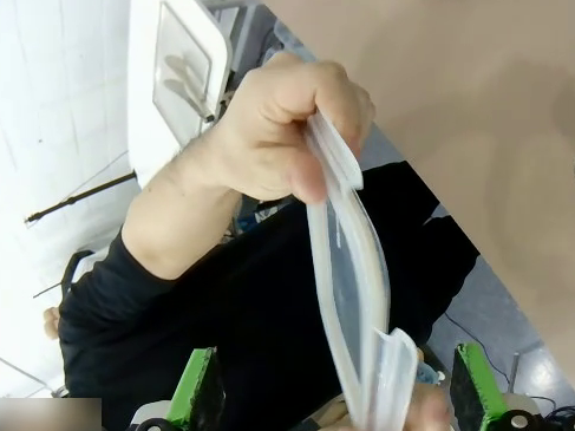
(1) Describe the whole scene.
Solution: A person in dark clothing is holding open a clear, flexible item with whitish edges, which looks like a plastic pouch or bag, beside a plain tan surface. Two green and black gripper fingers show at the bottom of the view. Behind the person are a pale wall, a grey floor and some white equipment.
(2) how far away is the spot at pixel (89, 44) from the camera in this shot
Round it.
Solution: 72 inches
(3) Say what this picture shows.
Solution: It shows someone's hands holding open a see-through, pouch-like item next to a tan surface, seen from a camera on a gripper.
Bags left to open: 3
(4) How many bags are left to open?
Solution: There are 3 bags left to open.
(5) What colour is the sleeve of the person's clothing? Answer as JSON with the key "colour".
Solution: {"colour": "black"}
